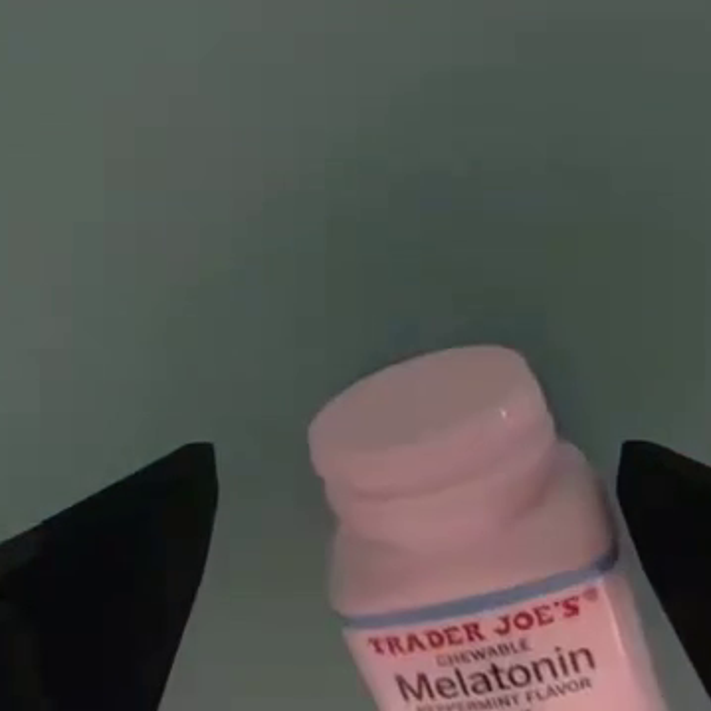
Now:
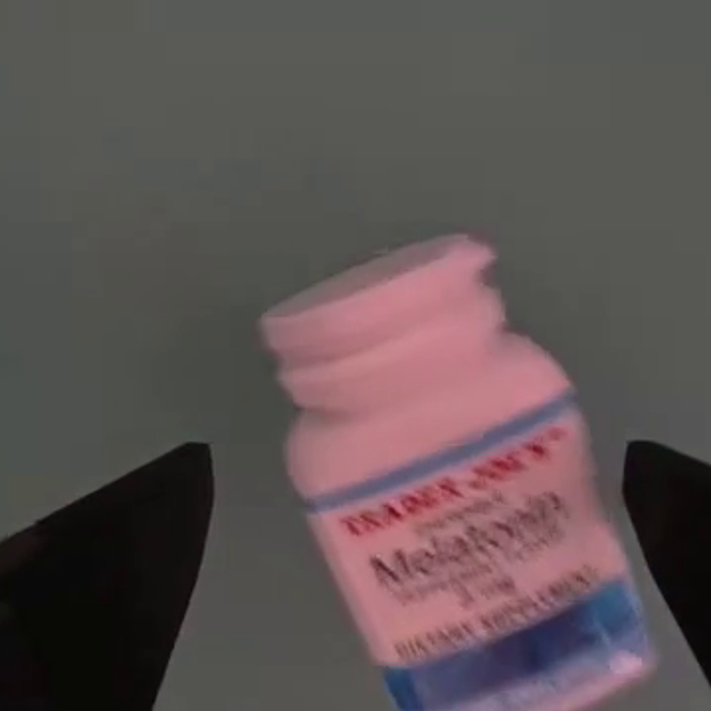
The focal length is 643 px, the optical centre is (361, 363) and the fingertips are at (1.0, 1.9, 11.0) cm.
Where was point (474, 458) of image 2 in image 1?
[504, 607]
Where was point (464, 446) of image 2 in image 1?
[494, 594]
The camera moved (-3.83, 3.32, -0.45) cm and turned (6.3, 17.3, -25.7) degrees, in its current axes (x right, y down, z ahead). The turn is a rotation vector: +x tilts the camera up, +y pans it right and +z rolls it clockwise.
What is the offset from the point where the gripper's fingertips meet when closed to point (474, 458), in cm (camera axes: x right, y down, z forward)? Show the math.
Same point in image 1: (504, 607)
Lens distortion: small
With the camera's turn undone = (504, 607) rotated by (-6.3, -17.3, 25.7) degrees = (173, 688)
Shift in x = 173 - 474 = -301 px
Pixels from centre = 173 - 361 = -188 px
Depth = (focal length * move right - pixels from centre * move ahead) / shift = (643 * (-3.83) - (-188) * (-0.45)) / (-301) = (-2462.69 - 84.6) / (-301) = -2547.29 / (-301) = 8.5 cm
Right of the camera = (x - centre x) * depth / focal length = (474 - 361) * 8.5 / 643 = 1.5 cm
Down from the camera = (y - centre y) * depth / focal length = (458 - 363) * 8.5 / 643 = 1.3 cm
Offset = (right, down, depth) - fingertips = (1.5, 1.3, 8.5) - (1.0, 1.9, 11.0) = (0.5, -0.6, -2.5) cm
If I closed now, would that point be between the fingertips? maybe
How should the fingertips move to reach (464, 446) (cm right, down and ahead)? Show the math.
Same point in image 1: (494, 594)
Lens distortion: small
With the camera's turn undone = (494, 594) rotated by (-6.3, -17.3, 25.7) degrees = (169, 671)
Shift in x = 169 - 464 = -295 px
Pixels from centre = 169 - 361 = -192 px
Depth = (focal length * move right - pixels from centre * move ahead) / shift = (643 * (-3.83) - (-192) * (-0.45)) / (-295) = (-2462.69 - 86.4) / (-295) = -2549.09 / (-295) = 8.6 cm
Right of the camera = (x - centre x) * depth / focal length = (464 - 361) * 8.6 / 643 = 1.4 cm
Down from the camera = (y - centre y) * depth / focal length = (446 - 363) * 8.6 / 643 = 1.1 cm
Offset = (right, down, depth) - fingertips = (1.4, 1.1, 8.6) - (1.0, 1.9, 11.0) = (0.4, -0.8, -2.4) cm
If I closed now, would that point be between the fingertips? maybe
